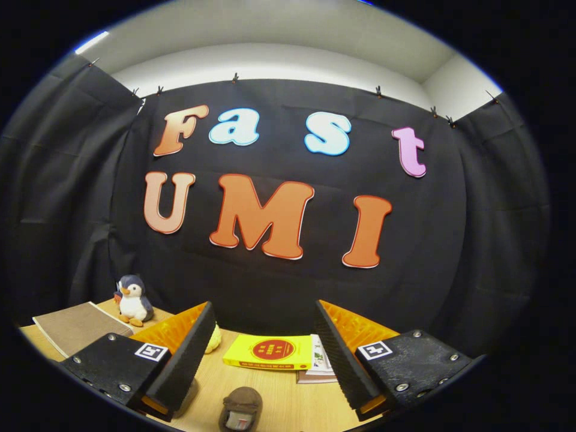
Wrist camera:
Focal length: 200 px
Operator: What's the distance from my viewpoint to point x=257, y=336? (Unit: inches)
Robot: It's roughly 21.5 inches from the lens.
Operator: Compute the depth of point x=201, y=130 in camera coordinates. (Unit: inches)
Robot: About 32.1 inches from the camera.
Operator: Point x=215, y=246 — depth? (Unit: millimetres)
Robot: Estimated at 744 millimetres.
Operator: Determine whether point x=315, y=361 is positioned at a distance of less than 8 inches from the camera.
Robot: No.
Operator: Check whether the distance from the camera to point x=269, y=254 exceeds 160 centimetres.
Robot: No.
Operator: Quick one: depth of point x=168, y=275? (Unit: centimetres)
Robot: 76.5 centimetres from the camera.
